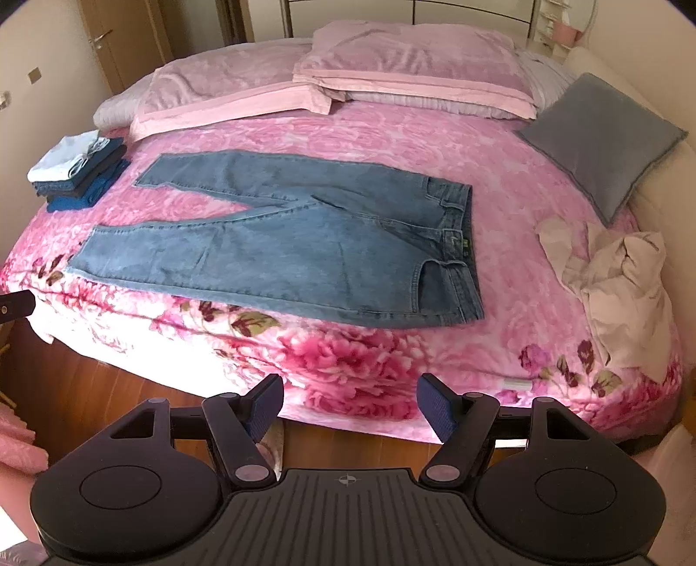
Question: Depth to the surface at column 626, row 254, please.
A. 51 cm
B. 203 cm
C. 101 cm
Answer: A

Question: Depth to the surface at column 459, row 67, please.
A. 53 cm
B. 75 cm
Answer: B

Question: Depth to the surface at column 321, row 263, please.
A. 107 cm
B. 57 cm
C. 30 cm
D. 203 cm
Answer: B

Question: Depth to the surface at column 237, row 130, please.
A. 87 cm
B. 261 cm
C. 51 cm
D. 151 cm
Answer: A

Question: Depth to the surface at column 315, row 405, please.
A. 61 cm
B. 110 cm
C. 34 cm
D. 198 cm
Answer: A

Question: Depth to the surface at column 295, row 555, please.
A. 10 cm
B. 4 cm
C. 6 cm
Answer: B

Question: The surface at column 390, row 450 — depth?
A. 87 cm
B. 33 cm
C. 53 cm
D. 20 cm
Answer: A

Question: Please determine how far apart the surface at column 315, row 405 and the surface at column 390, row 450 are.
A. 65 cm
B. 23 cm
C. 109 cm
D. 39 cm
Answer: D

